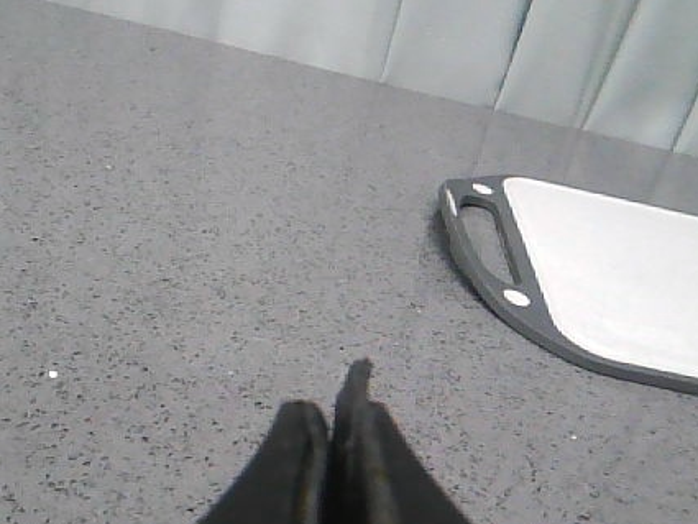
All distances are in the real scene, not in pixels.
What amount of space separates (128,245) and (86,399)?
0.398 ft

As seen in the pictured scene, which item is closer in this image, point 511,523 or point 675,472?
point 511,523

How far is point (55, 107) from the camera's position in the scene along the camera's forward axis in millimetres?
537

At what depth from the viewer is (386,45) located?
741 millimetres

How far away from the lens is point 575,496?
32.6 cm

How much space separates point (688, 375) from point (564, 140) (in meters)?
0.368

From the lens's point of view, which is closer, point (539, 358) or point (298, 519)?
point (298, 519)

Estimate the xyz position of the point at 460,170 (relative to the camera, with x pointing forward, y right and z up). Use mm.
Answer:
(615, 85, 70)

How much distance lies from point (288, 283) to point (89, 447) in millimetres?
152

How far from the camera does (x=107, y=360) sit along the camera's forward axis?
330mm

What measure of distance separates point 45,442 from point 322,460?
0.206m

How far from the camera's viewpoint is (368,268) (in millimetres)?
448

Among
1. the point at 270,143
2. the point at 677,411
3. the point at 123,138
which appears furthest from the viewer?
the point at 270,143

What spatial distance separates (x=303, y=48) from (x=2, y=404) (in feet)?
1.711

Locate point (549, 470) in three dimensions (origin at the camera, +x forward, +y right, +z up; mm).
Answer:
(336, 83, -87)

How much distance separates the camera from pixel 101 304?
36.2cm

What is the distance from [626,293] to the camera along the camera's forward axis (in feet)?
1.586

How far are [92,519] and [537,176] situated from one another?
474 millimetres

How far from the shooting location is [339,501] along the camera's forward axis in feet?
0.362

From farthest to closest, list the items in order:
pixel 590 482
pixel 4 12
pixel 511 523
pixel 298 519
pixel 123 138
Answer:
pixel 4 12 → pixel 123 138 → pixel 590 482 → pixel 511 523 → pixel 298 519

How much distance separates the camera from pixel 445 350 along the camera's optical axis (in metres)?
0.396

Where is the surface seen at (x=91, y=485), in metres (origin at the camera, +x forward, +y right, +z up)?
(0.273, -0.088, -0.076)

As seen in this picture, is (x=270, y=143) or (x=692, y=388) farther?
(x=270, y=143)
